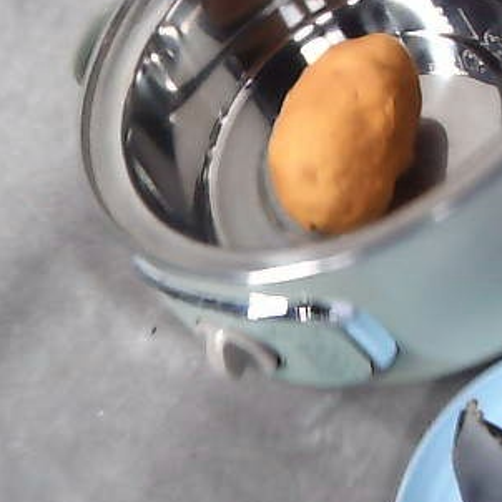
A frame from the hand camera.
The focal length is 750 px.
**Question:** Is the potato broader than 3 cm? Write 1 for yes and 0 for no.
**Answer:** 1

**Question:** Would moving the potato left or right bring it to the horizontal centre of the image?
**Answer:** Left.

